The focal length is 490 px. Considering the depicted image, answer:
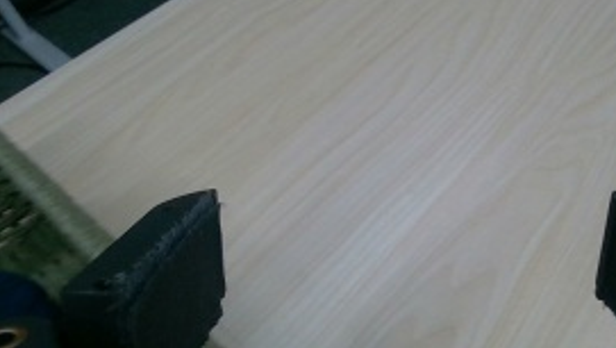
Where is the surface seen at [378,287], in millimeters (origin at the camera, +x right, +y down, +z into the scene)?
(40, 64, 273)

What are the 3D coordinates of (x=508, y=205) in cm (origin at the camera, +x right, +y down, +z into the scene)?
(12.4, 2.0, 29.3)

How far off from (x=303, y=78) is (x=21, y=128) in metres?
0.21

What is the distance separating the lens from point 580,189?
29.2 centimetres

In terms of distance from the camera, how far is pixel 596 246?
26.9 centimetres

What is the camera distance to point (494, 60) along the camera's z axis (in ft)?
1.21

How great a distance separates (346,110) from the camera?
357 mm

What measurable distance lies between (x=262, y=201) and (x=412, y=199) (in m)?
0.10

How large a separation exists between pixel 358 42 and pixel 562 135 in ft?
0.57

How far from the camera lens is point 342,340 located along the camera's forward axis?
0.849ft

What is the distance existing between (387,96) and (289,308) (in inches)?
6.75

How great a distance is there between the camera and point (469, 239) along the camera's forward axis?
0.28 m

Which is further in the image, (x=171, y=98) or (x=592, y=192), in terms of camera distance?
(x=171, y=98)

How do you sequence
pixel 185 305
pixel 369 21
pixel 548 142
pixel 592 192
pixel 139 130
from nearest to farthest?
pixel 185 305, pixel 592 192, pixel 548 142, pixel 139 130, pixel 369 21

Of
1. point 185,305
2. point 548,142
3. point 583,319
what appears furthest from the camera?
point 548,142

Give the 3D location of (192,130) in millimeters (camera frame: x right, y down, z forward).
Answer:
(-81, -31, 363)

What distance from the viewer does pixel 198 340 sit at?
0.284ft

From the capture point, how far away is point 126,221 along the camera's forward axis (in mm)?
323

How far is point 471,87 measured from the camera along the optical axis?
35.5cm

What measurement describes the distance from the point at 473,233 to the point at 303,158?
122mm

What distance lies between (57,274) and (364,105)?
0.22 metres

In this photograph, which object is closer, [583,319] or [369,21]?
[583,319]
